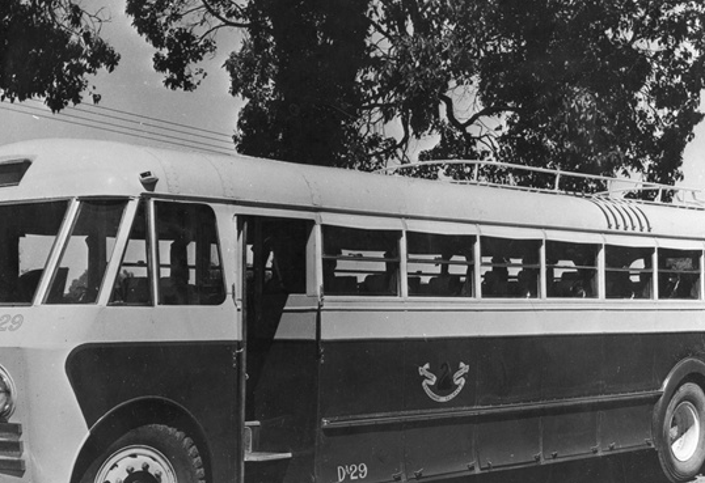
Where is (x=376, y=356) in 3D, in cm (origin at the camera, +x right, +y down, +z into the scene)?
(19, 91, 940)

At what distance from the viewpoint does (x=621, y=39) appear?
17.6 meters

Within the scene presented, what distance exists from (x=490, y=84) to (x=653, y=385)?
20.1 ft

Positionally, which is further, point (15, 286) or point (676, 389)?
point (676, 389)

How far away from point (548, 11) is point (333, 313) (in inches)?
363

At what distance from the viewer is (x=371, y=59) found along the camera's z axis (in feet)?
55.3

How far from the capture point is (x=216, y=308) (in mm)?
8269

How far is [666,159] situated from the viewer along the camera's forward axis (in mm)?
18975

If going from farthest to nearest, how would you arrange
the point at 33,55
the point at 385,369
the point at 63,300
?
the point at 33,55, the point at 385,369, the point at 63,300

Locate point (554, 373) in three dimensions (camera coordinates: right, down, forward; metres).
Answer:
(1.88, 1.23, 11.19)

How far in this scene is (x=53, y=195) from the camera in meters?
7.89

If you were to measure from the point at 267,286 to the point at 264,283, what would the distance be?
4cm

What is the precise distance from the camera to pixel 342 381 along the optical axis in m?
9.10

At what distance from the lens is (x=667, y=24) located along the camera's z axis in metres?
17.9

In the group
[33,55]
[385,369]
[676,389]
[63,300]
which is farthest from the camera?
[33,55]

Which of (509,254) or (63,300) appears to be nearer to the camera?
(63,300)

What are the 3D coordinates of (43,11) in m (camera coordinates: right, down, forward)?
(-4.18, -3.13, 16.08)

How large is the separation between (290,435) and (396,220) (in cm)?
199

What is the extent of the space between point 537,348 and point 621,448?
5.97 ft

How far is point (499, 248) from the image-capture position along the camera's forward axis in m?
10.7

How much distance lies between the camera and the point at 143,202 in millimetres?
7955

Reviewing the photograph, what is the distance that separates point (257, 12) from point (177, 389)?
11.2m

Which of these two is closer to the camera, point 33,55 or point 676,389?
point 676,389
